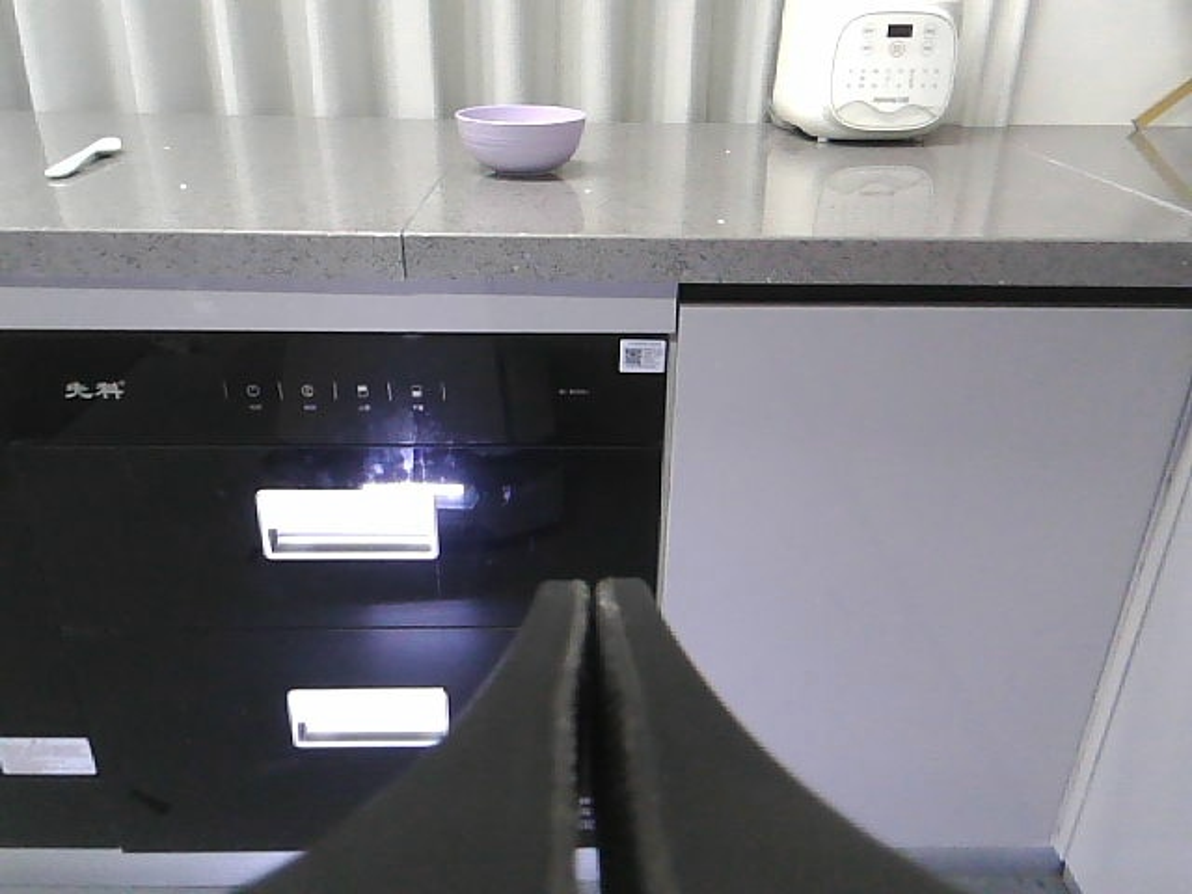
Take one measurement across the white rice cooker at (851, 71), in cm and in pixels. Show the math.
Physical size ≈ 22.7 cm
Edges: (775, 71), (956, 71)
Size in the image = 956 − 775 = 181 px
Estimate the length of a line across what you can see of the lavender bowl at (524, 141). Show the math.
Physical size ≈ 11.8 cm
Edges: (462, 141), (580, 141)
Size in the image = 580 − 462 = 118 px
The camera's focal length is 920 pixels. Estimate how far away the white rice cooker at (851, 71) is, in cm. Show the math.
Distance from the camera = focal length × physical size / size in the image = 920 × 22.7 / 181 = 115.4 cm
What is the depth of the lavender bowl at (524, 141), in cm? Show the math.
Distance from the camera = focal length × physical size / size in the image = 920 × 11.8 / 118 = 92.0 cm
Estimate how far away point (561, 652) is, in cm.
9.5
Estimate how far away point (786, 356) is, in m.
0.80
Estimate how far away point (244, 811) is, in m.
1.04
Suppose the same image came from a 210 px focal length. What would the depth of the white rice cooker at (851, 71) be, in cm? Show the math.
Distance from the camera = focal length × physical size / size in the image = 210 × 22.7 / 181 = 26.3 cm
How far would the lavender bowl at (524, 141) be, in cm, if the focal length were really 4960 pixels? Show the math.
Distance from the camera = focal length × physical size / size in the image = 4960 × 11.8 / 118 = 496.0 cm
